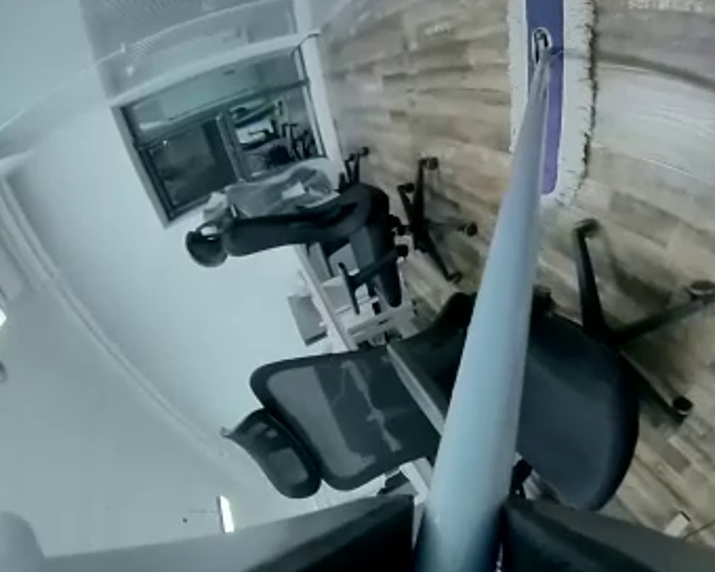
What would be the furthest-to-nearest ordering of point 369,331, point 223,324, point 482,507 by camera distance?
point 223,324 → point 369,331 → point 482,507

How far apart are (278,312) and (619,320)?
3.641m

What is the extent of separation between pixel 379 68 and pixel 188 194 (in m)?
2.570

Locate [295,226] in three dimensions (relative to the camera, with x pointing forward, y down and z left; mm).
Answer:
(1554, -281, 293)

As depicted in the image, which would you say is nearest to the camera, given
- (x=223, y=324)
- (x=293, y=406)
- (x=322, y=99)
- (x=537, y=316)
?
(x=537, y=316)

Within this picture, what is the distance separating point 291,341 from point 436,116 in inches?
129.45

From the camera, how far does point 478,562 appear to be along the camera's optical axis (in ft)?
0.230

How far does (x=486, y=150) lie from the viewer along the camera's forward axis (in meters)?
1.242

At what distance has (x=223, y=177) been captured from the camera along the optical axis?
3.630m

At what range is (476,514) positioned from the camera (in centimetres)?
7.9

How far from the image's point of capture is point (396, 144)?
6.887 feet

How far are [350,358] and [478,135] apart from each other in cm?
107.5

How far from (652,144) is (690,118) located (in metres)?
0.123

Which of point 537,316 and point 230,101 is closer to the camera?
point 537,316

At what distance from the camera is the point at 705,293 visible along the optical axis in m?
0.477

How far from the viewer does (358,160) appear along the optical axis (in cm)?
282.6

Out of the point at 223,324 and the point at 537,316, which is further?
the point at 223,324

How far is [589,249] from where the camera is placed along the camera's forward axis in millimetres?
881

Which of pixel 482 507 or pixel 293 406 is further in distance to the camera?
pixel 293 406

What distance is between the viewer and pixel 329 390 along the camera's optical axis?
2.820ft

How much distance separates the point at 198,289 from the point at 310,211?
2.548 metres

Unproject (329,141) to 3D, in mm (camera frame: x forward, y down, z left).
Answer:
(3654, -1629, 367)

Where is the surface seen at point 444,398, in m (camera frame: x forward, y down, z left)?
(0.420, 0.160, -0.120)
